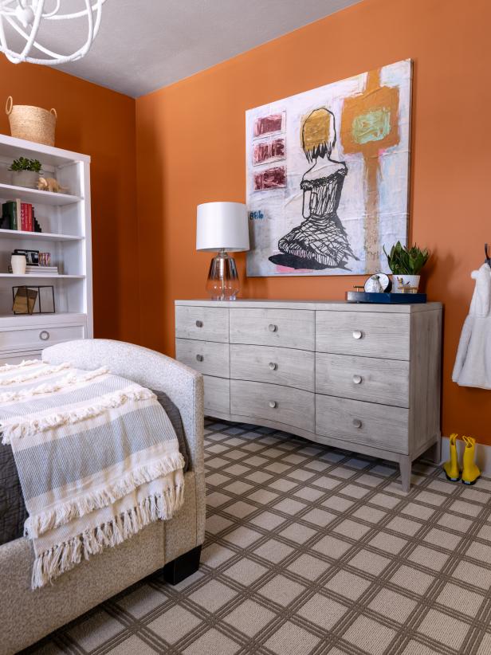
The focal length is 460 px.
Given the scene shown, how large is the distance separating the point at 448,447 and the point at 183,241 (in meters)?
2.53

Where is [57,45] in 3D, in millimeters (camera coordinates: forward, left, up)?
(3227, 1312, 1975)

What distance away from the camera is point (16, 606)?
1.11 meters

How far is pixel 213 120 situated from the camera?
3.59m

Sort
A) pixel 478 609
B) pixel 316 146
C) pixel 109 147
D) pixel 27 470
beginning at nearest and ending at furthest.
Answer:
pixel 27 470 → pixel 478 609 → pixel 316 146 → pixel 109 147

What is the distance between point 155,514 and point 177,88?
3.53 meters

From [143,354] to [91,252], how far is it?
2.08m

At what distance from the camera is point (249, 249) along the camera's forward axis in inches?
129

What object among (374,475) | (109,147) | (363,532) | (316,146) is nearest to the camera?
(363,532)

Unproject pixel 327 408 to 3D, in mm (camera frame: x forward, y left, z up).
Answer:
(2480, -443, -435)

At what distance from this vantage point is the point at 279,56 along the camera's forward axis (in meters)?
3.16

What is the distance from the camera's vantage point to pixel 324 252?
2.98m

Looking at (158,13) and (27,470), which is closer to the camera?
(27,470)

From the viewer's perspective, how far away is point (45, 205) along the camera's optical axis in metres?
3.50

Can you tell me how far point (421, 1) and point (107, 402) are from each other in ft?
8.79

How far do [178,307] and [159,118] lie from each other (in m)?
1.86

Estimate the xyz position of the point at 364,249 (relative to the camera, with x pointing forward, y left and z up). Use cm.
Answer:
(280, -72, 47)

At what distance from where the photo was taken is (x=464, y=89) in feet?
7.91

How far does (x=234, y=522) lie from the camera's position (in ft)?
6.37

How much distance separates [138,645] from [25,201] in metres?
3.06

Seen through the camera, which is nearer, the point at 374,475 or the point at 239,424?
the point at 374,475

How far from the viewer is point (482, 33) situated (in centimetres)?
234

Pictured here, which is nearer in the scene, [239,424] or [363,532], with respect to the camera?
[363,532]
